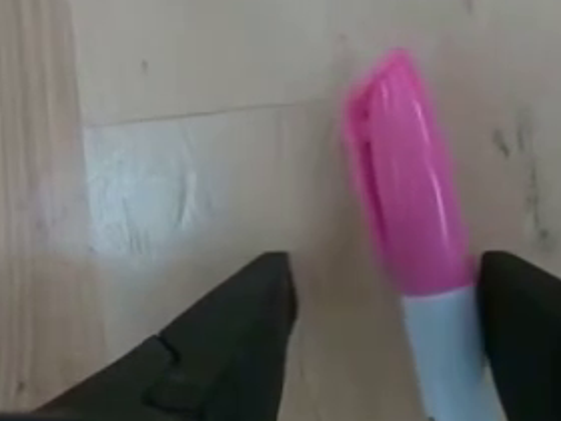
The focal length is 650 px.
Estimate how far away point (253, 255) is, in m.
0.103
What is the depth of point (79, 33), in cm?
10.3
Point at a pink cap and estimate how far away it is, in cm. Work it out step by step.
Location: (397, 157)
Edge pixels: (354, 187), (448, 164)
Size in pixels = √((448 - 354)² + (187 - 164)²) = 97 px
Actual size ≈ 1.4 cm
Depth = focal length × actual size / size in pixels = 650 × 1.4 / 97 = 9.4 cm
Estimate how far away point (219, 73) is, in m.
0.104
